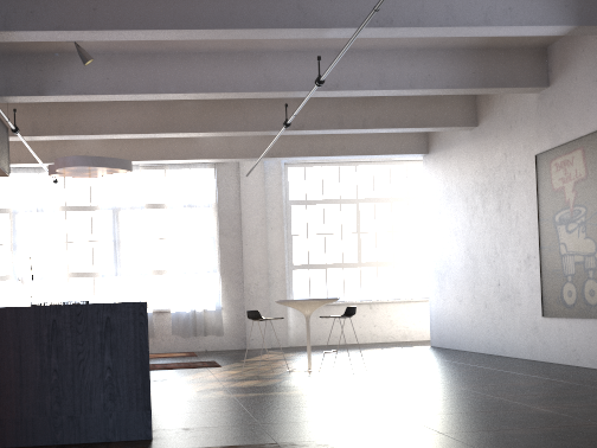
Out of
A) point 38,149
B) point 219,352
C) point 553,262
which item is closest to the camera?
point 553,262

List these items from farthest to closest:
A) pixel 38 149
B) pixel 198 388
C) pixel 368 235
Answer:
pixel 368 235 → pixel 38 149 → pixel 198 388

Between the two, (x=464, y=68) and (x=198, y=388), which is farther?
(x=464, y=68)

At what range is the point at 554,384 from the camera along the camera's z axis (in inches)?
403

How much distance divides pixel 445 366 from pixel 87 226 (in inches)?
386

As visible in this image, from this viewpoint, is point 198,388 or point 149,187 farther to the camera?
point 149,187

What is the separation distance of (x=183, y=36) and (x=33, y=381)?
4136 mm

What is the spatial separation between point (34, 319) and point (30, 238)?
45.6 feet

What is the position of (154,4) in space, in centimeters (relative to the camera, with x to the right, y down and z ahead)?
(-133, -202, 978)

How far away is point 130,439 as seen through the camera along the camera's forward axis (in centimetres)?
717

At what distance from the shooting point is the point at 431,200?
18.9 m

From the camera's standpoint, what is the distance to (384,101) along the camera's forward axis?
16.0 meters

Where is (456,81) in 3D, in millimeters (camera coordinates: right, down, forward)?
(1955, -1761, 13185)

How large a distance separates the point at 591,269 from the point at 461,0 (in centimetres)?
376

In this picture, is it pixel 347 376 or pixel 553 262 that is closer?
pixel 347 376

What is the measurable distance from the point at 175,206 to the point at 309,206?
2.77 metres

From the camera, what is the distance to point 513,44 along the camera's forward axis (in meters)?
13.1

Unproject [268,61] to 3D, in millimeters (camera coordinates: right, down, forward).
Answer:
(-372, -1968, 12868)

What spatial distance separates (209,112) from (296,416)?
8.12 meters

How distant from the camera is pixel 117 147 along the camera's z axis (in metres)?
18.2

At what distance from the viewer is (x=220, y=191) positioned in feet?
69.5

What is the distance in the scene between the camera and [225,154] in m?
18.5

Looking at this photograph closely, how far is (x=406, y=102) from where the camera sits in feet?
52.7
